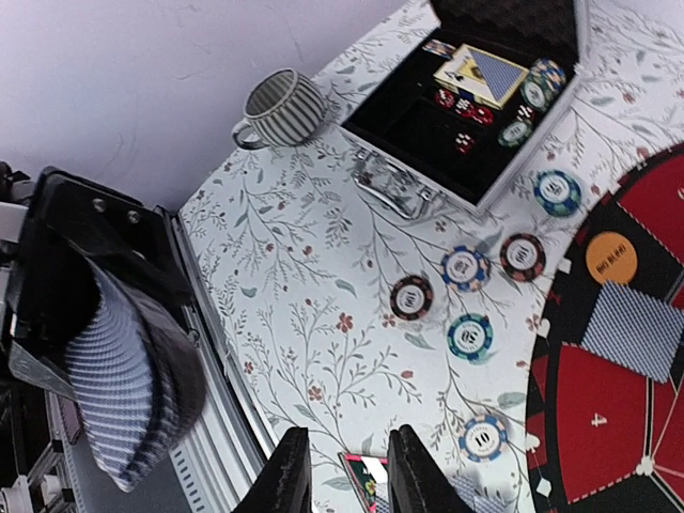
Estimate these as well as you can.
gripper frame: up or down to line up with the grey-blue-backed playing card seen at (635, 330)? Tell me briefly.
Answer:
Move down.
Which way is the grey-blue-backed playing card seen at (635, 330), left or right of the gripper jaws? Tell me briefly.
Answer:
Right, judging by the image.
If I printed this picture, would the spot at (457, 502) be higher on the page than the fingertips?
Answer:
No.
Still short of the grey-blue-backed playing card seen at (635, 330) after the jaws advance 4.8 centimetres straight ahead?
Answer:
Yes
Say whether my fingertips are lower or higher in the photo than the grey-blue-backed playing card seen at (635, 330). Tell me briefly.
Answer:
In the photo, the fingertips appear lower than the grey-blue-backed playing card seen at (635, 330).
